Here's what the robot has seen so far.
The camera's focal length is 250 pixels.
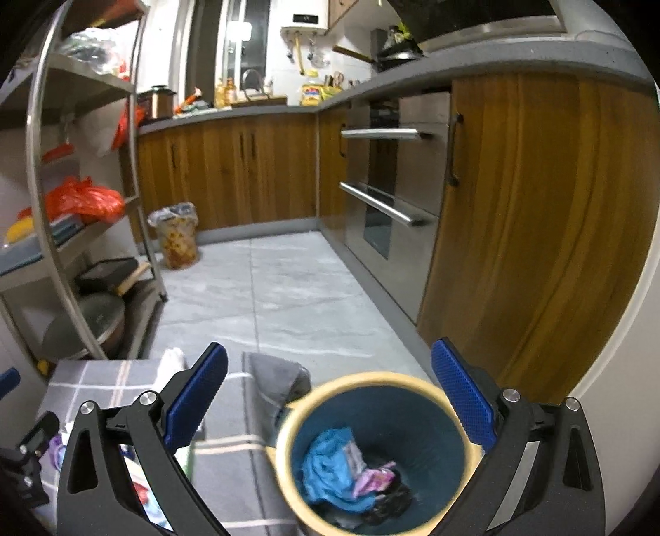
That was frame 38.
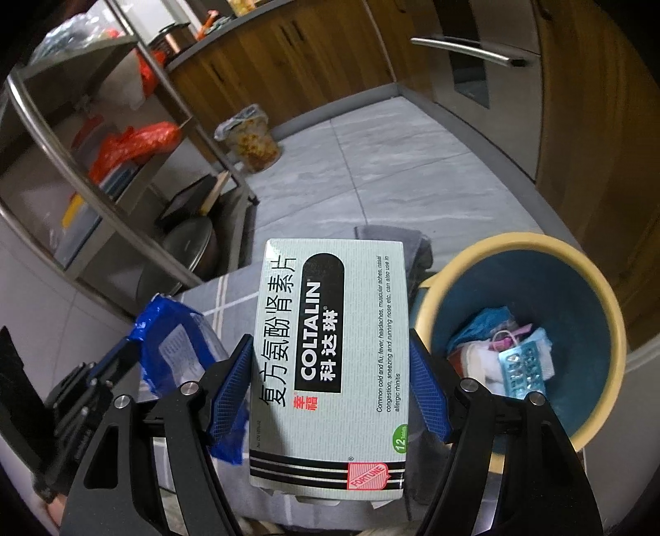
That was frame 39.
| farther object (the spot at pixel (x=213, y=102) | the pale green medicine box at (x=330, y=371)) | the spot at pixel (x=213, y=102) |
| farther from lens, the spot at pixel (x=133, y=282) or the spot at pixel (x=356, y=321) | the spot at pixel (x=133, y=282) |
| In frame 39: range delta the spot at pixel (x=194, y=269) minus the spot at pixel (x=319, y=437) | 46 cm |
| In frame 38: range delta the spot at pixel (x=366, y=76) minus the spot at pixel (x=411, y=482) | 112 cm |
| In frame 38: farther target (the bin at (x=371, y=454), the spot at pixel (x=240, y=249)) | the spot at pixel (x=240, y=249) |
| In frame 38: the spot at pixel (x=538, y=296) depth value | 30 cm |
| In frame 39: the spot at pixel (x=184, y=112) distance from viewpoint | 64 cm |
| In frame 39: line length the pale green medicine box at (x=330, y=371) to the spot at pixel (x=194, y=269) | 55 cm |
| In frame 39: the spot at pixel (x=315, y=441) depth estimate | 9 cm |
